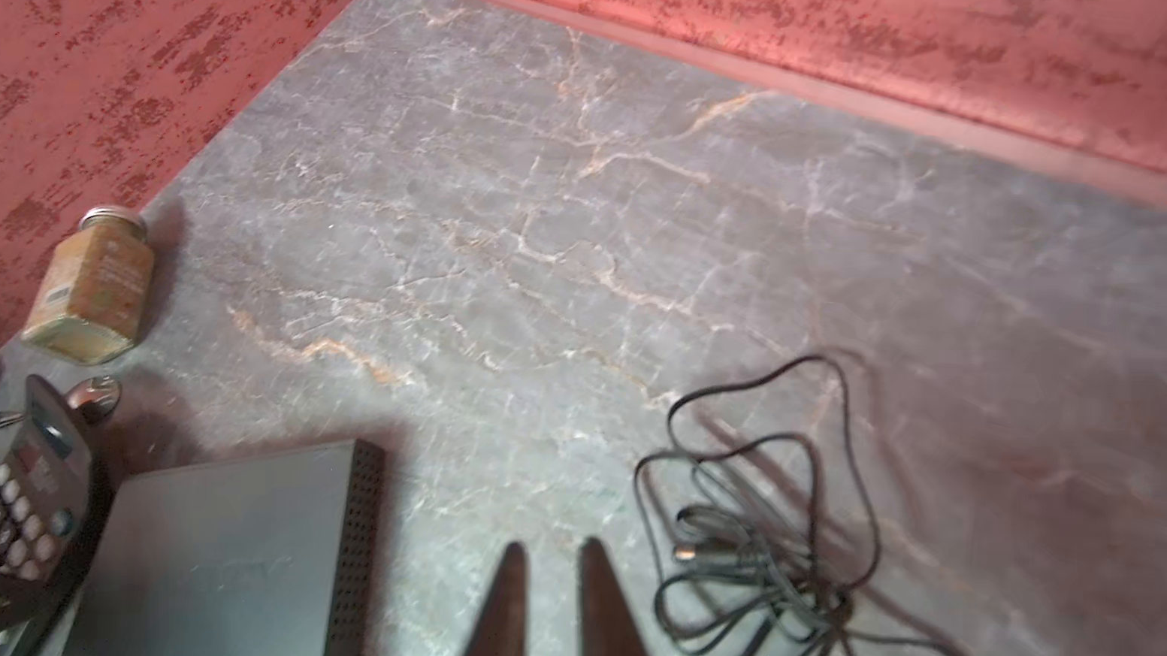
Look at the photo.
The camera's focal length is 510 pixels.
Q: Suppose a robot must pull the spice jar, not push it, so it lines up with the image centre. Which side of the spice jar should the gripper hold, right or left?
A: right
Q: Measured horizontally, which side edge of the photo is a longer distance from the calculator: right or left?
A: right
Q: Moving the calculator away from the photo's centre by pulling: which side is the puller on, right or left?
A: left
Q: Does the spice jar appear somewhere other than right of the photo's centre?
A: yes
